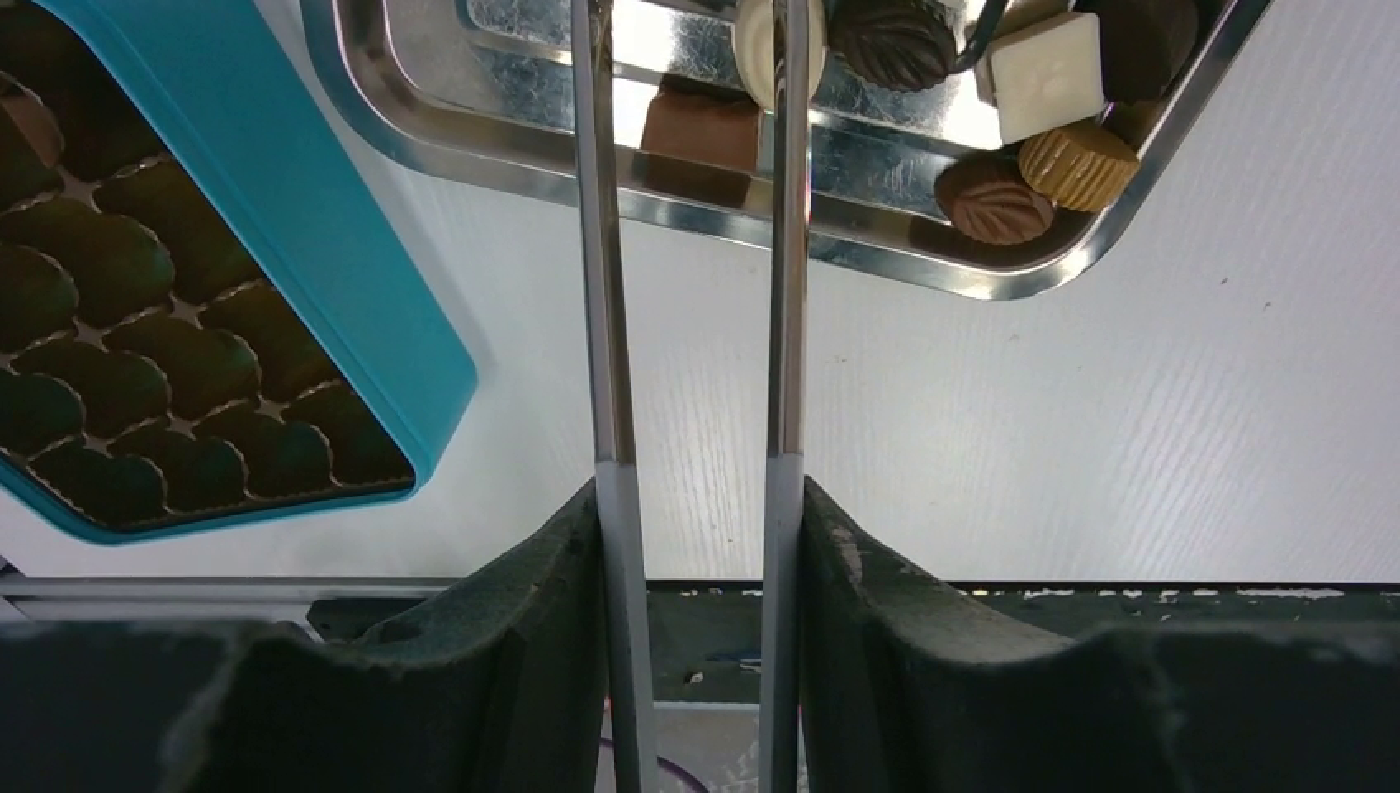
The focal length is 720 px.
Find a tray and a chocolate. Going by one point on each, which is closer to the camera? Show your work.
Tray: pixel (207, 408), depth ≈ 26.7 cm
Chocolate: pixel (994, 207), depth ≈ 21.9 cm
Comparison: 21.9 < 26.7
Answer: chocolate
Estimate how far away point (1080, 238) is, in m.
0.230
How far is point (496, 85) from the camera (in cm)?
22.4
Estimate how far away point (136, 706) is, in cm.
3.2
